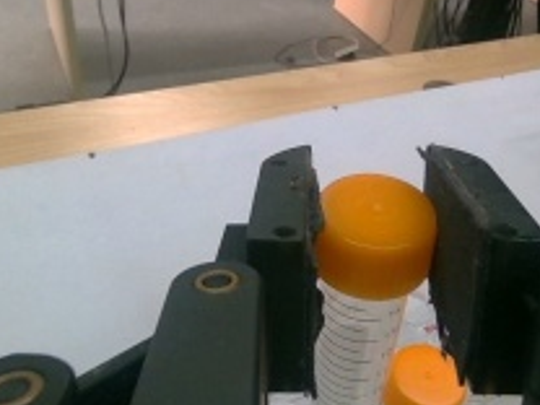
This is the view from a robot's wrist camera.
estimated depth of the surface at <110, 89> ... 166.3 centimetres
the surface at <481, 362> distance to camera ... 8.3 centimetres
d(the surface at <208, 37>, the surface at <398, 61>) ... 162.0 centimetres
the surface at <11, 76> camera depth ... 175.9 centimetres
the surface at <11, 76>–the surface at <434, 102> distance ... 159.7 centimetres
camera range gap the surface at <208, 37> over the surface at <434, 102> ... 161.6 centimetres
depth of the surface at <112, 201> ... 36.3 centimetres
